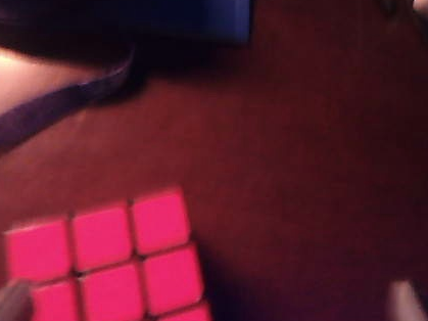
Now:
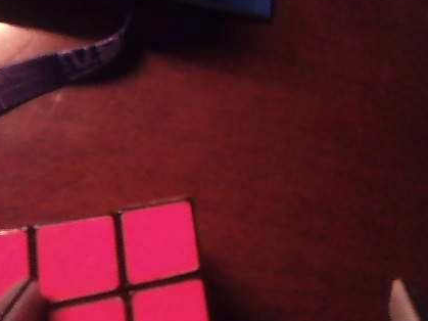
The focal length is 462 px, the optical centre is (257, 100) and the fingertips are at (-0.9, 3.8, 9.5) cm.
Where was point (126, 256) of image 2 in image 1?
[135, 234]
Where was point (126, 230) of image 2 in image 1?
[134, 216]
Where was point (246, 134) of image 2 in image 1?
[232, 139]
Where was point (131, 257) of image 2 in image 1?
[139, 235]
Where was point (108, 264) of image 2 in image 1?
[123, 241]
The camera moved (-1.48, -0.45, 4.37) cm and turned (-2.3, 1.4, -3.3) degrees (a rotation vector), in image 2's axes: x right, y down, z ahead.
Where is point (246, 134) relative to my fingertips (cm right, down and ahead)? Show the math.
Match in image 1: (232, 139)
Lens distortion: small
With the camera's turn undone = (232, 139) rotated by (2.3, -1.4, 3.3) degrees = (219, 119)
Shift in x = 219 - 246 = -27 px
Pixels from centre = 219 - 257 = -38 px
Depth = (focal length * move right - pixels from centre * move ahead) / shift = (462 * (-1.48) - (-38) * 4.37) / (-27) = (-683.76 - (-166.06)) / (-27) = -517.7 / (-27) = 19.2 cm
Right of the camera = (x - centre x) * depth / focal length = (246 - 257) * 19.2 / 462 = -0.5 cm
Down from the camera = (y - centre y) * depth / focal length = (134 - 100) * 19.2 / 462 = 1.4 cm
Offset = (right, down, depth) - fingertips = (-0.5, 1.4, 19.2) - (-0.9, 3.8, 9.5) = (0.4, -2.4, 9.7) cm
Would the fingertips close on that exact spot? no
